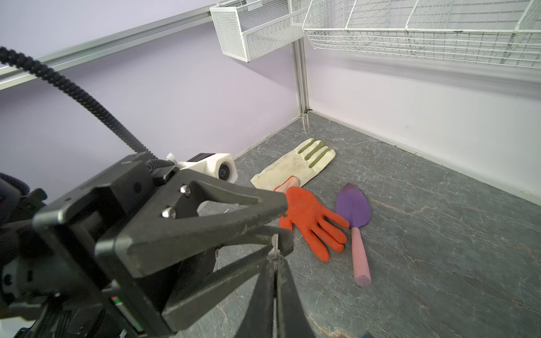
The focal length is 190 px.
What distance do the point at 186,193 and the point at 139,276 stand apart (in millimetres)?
45

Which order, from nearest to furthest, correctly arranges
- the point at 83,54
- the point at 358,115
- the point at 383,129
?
the point at 83,54 < the point at 383,129 < the point at 358,115

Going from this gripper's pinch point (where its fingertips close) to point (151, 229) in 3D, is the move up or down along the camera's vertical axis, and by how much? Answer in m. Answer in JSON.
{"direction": "up", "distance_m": 0.022}

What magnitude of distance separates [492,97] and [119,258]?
0.599 m

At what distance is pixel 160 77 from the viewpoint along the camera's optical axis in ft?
1.602

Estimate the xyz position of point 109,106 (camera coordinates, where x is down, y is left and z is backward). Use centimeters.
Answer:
(-12.5, 39.1, -45.2)

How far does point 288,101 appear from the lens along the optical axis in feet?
2.546

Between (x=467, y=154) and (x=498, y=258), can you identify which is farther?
(x=467, y=154)

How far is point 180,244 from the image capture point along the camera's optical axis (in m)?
0.087

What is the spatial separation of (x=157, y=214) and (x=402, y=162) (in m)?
0.568

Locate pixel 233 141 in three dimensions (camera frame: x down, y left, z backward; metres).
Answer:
(-0.071, 0.144, -0.687)

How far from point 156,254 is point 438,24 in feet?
1.814

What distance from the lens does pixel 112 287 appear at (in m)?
0.088

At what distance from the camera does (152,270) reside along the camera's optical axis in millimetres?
85

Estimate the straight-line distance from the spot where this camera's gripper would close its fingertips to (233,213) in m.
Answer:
0.033

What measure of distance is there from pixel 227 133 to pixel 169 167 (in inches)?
21.41

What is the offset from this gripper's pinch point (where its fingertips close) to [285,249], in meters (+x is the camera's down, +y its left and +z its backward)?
(0.000, -0.008, -0.023)

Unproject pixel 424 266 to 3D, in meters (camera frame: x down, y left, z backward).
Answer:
(0.170, -0.264, -0.332)

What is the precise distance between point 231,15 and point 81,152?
46.5 cm

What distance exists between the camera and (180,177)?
0.128 meters

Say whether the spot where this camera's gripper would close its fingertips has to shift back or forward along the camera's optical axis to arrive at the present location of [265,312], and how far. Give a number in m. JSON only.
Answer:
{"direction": "back", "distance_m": 0.033}

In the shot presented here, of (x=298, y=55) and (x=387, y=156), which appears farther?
(x=298, y=55)

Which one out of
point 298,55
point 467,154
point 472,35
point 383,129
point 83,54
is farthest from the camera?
point 298,55

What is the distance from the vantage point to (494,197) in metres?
0.388

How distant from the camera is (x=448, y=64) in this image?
406 millimetres

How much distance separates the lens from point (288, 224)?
1.406 feet
